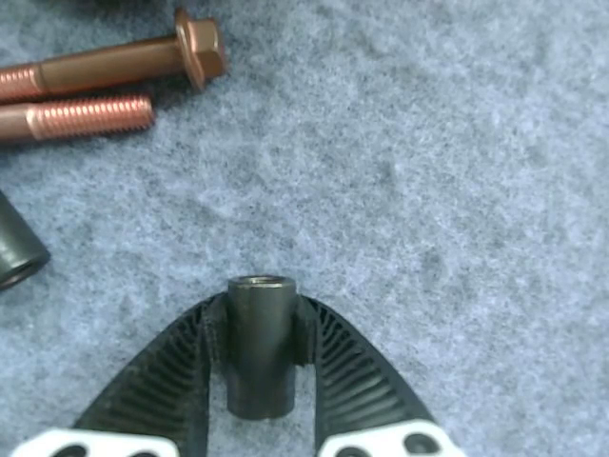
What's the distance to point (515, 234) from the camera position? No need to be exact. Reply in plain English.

Measured from the camera, point (515, 234) is 0.14 meters away.

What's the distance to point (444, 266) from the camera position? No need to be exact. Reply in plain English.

Measured from the camera, point (444, 266) is 0.13 meters away.

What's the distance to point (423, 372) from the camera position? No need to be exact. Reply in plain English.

Measured from the camera, point (423, 372) is 0.14 meters away.

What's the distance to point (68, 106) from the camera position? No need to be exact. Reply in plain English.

Measured from the camera, point (68, 106) is 0.12 meters away.

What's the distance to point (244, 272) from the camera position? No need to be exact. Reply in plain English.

Measured from the camera, point (244, 272) is 0.13 meters away.

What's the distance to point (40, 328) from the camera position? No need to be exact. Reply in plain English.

Measured from the camera, point (40, 328) is 0.13 meters away.

